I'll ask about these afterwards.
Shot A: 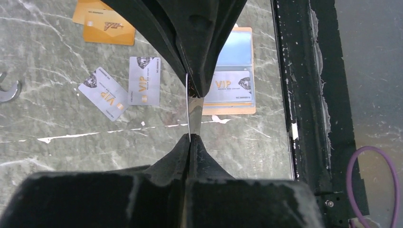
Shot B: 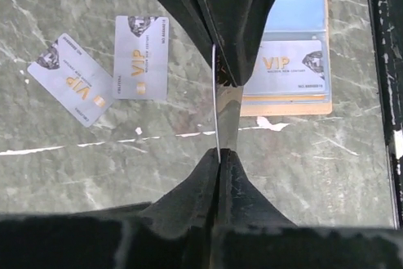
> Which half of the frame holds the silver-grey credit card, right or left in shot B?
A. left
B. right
A
